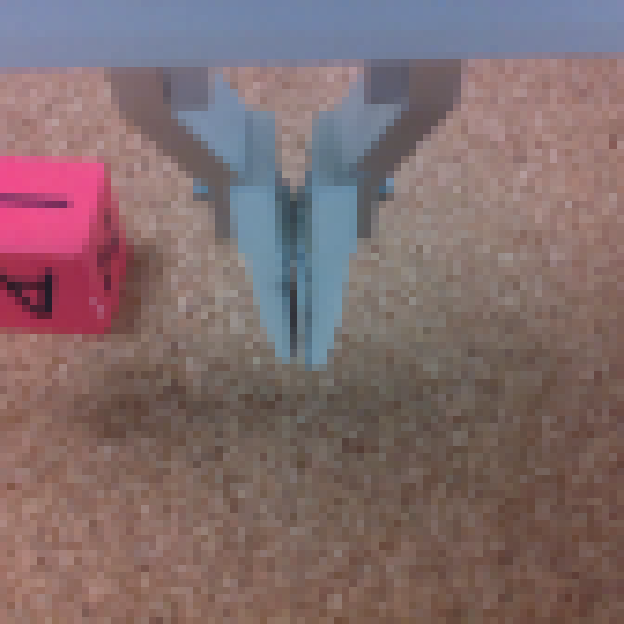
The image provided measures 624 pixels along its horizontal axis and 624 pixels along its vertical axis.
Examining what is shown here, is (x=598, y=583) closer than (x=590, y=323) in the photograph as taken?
Yes

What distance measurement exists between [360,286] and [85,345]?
0.267 feet

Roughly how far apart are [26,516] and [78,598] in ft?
0.08

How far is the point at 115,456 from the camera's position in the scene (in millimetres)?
199

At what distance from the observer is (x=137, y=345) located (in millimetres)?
220

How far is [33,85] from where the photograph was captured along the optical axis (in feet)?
0.93

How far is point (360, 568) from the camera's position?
0.19m

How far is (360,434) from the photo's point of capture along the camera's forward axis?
206mm

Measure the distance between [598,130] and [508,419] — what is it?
0.425ft

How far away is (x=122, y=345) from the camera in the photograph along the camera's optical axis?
0.22 m

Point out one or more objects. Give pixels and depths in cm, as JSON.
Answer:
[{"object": "pink red block", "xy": [48, 256], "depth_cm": 19.7}]

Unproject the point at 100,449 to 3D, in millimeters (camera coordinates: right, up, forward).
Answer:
(-56, -35, 200)

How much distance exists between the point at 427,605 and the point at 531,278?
10.6cm

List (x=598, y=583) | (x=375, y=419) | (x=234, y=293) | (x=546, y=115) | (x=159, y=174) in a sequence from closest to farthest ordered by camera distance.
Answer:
(x=598, y=583) < (x=375, y=419) < (x=234, y=293) < (x=159, y=174) < (x=546, y=115)

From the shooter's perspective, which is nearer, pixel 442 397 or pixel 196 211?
pixel 442 397

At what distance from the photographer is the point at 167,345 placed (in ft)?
0.72

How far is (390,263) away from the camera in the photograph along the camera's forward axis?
0.793 feet

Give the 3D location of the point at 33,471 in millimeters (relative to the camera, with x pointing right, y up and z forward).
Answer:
(-71, -40, 196)
